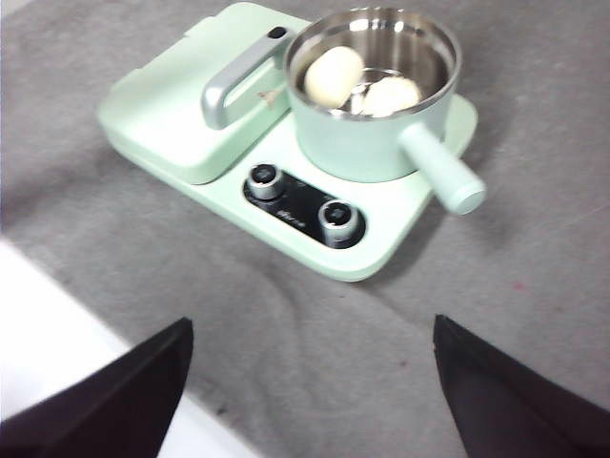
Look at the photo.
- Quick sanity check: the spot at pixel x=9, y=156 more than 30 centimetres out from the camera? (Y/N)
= Y
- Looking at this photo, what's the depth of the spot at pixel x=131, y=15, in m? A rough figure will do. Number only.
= 0.72
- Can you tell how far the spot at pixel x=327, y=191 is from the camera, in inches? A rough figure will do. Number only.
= 16
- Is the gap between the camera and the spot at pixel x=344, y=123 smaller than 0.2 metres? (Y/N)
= N
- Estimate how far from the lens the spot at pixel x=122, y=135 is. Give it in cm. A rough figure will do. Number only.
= 45
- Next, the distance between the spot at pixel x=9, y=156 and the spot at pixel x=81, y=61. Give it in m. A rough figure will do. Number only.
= 0.20
